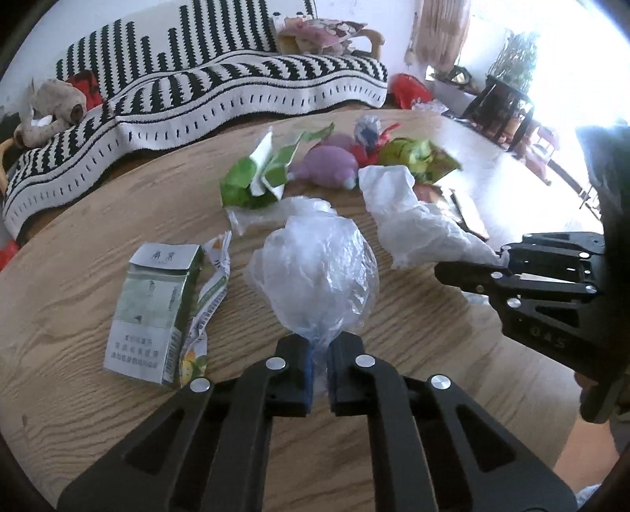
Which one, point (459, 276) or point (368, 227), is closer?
point (459, 276)

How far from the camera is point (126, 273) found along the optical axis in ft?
0.513

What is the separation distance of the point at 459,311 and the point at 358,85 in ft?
3.162

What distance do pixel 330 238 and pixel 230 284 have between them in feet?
0.284

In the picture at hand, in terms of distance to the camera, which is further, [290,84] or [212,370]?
[290,84]

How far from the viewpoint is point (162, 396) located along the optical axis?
107 mm

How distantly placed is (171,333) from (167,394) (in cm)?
4.0

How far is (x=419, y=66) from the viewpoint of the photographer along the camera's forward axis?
167.5cm

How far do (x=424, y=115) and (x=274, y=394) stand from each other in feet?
1.845

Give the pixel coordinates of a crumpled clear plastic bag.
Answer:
(315, 272)

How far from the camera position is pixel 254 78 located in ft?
1.960

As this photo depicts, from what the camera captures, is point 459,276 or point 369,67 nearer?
point 459,276

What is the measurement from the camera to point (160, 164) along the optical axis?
257mm

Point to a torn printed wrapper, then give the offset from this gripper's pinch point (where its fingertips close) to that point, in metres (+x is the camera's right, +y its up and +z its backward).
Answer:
(209, 288), offset (-0.069, 0.014, -0.015)

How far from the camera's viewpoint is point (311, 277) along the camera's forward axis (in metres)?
0.101

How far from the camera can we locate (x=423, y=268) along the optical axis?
0.581ft

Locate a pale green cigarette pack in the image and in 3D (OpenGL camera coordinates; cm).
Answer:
(154,311), at (-10.4, -3.6, -12.7)

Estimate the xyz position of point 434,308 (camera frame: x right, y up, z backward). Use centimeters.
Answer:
(8.5, -3.8, -15.6)

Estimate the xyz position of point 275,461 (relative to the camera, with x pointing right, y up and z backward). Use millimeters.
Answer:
(-22, -110, -93)

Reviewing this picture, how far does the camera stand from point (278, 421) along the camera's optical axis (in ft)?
0.356
